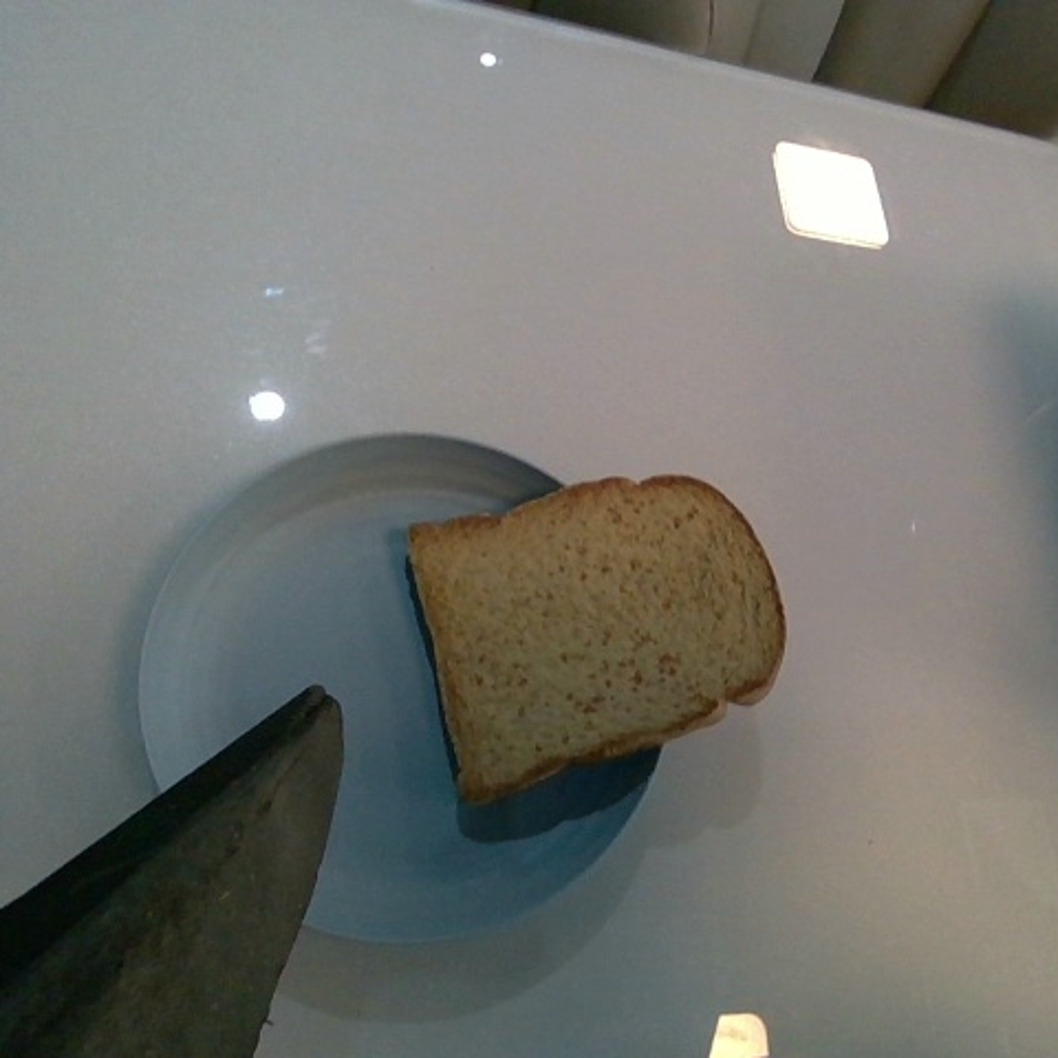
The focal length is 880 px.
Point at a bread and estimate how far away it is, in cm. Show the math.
Position in the image: (594, 629)
Endpoints: (434, 668), (776, 581)
Size in pixels = sqrt((776 - 434)^2 + (668 - 581)^2) = 353 px
Actual size ≈ 14.0 cm
Distance = focal length * actual size / size in pixels = 880 * 14.0 / 353 = 34.9 cm
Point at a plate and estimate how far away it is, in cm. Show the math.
Position in the image: (270, 629)
Endpoints: (291, 461), (467, 932)
Size in pixels = sqrt((467 - 291)^2 + (932 - 461)^2) = 503 px
Actual size ≈ 19.4 cm
Distance = focal length * actual size / size in pixels = 880 * 19.4 / 503 = 33.9 cm
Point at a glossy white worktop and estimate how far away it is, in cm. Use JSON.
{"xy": [578, 245], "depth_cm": 48.8}
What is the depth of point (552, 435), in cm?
42.1
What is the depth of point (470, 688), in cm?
33.5
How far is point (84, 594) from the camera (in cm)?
32.8
